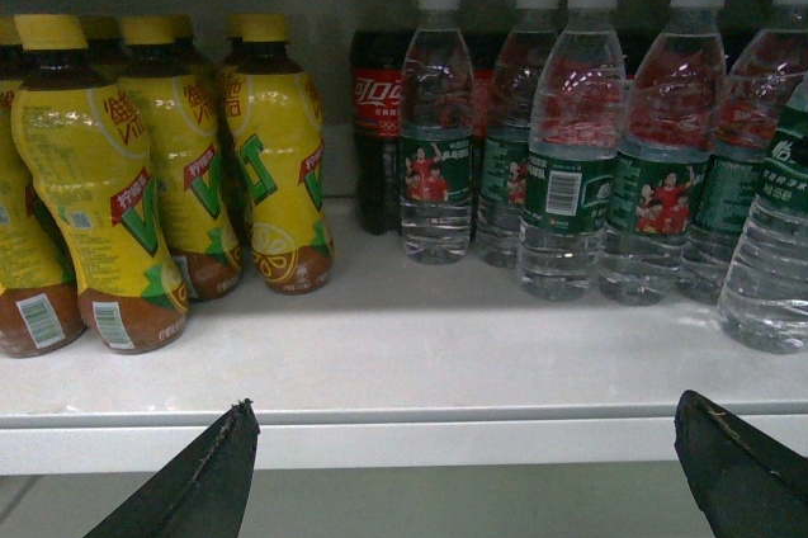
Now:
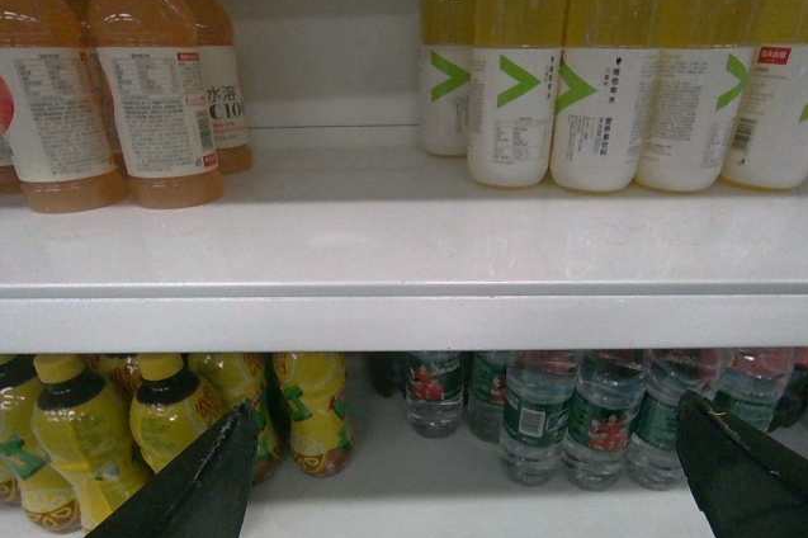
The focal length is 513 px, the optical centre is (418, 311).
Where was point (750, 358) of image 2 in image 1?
out of view
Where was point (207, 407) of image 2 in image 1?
[122, 113]
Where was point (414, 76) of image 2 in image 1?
out of view
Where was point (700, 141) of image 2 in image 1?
out of view
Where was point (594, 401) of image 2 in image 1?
[646, 158]
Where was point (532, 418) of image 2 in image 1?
[563, 185]
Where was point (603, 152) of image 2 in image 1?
out of view
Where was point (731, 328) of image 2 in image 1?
out of view
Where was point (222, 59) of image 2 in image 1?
out of view
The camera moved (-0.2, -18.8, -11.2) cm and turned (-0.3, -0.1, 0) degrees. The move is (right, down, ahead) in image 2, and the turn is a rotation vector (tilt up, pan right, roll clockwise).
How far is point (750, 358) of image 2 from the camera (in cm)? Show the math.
Match in image 1: out of view, so can't triangulate
Estimated depth ≈ 44.2 cm
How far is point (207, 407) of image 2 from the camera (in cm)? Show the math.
Match in image 1: (122, 113)
Lens distortion: small
Corrected for the turn = (122, 113) rotated by (0.3, 0.1, 0) degrees = (123, 110)
Disparity in y = 110 − 407 = -297 px
Pixels from centre = 110 − 311 = -201 px
Depth = (focal length × move down − pixels from centre × move ahead) ÷ disparity = (513 × (-18.8) − (-201) × (-11.2)) ÷ (-297) = (-9644.4 − 2251.2) ÷ (-297) = -11895.6 ÷ (-297) = 40.1 cm
